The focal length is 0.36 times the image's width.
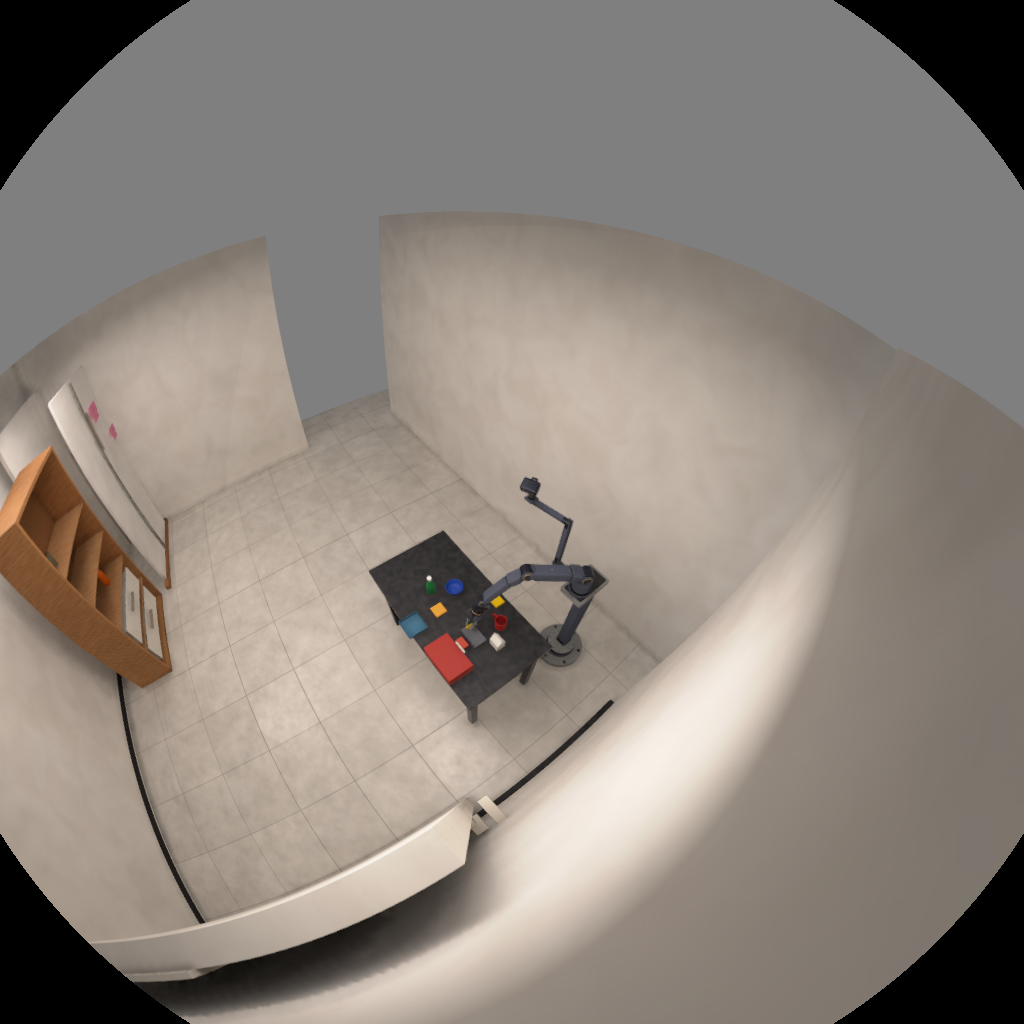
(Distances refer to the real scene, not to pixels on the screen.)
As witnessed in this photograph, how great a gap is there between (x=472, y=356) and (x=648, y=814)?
121.76 inches

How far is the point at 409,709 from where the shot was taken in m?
2.27

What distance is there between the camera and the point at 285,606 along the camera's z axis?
2.68 metres

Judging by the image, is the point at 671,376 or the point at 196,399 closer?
the point at 671,376

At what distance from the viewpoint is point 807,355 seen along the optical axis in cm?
106.2

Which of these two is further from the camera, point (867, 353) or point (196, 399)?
point (196, 399)

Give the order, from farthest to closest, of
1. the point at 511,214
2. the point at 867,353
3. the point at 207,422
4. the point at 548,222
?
the point at 207,422 → the point at 511,214 → the point at 548,222 → the point at 867,353

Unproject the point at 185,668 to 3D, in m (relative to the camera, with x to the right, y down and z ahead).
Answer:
(-2.843, 1.363, 2.053)

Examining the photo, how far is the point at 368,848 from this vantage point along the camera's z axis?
4.946 ft

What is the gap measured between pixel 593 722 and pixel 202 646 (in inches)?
130.53

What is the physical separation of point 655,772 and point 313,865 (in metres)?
2.61

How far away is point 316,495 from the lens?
3615 mm

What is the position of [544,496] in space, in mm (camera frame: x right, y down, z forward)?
(265, -126, 2964)

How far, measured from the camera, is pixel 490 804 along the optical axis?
1.12 m

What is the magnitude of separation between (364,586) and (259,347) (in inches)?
109.13

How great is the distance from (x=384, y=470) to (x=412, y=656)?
223.5cm

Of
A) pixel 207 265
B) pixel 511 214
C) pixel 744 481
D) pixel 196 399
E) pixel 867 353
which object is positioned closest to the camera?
pixel 867 353

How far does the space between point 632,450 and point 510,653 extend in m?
1.38

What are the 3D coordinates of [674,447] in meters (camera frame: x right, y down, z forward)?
(0.886, -0.352, 1.831)

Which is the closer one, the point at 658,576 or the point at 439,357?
the point at 658,576

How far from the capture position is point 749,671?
0.45 m

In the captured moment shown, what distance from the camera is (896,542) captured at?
232 mm

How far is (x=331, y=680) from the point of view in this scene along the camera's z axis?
2.32 meters
